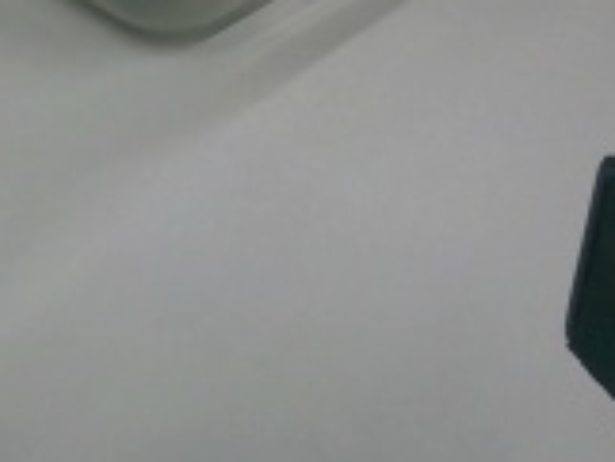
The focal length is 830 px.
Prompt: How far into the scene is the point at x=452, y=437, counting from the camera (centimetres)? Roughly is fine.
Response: 16

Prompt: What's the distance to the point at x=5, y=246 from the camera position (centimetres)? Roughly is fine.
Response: 19

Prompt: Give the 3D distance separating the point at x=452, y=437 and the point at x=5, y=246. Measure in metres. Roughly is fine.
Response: 0.11

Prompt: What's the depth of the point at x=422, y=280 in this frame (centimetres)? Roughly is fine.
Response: 19

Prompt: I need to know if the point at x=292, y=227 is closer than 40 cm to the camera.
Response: Yes

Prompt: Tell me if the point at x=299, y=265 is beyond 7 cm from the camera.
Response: Yes

